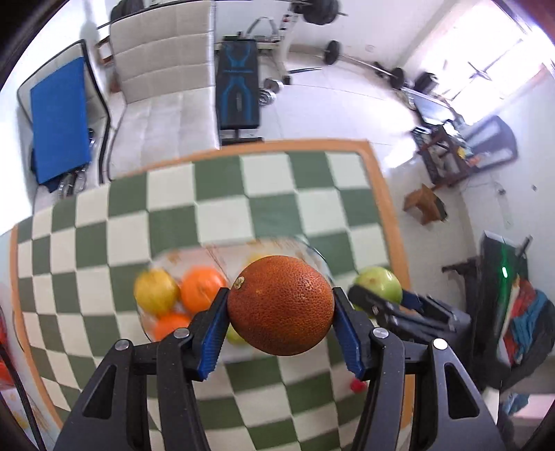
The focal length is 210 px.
How far does the dark orange located at <281, 305> lie from the point of view of this shot?
approx. 3 inches

farther from camera: the point at <341, 87> or the point at <351, 396>?
the point at <341, 87>

What's the distance to the point at <252, 204> from the camera position?
approx. 12 inches

Between the point at <229, 135> and the point at <152, 211>, which is nearer the lens?
the point at <152, 211>

If you measured from the camera, would the point at <255, 113> or the point at <296, 384> be closer?
the point at <296, 384>

Quick check: how far is the dark orange located at <281, 305> from the point at <255, 113>?
approx. 49 inches

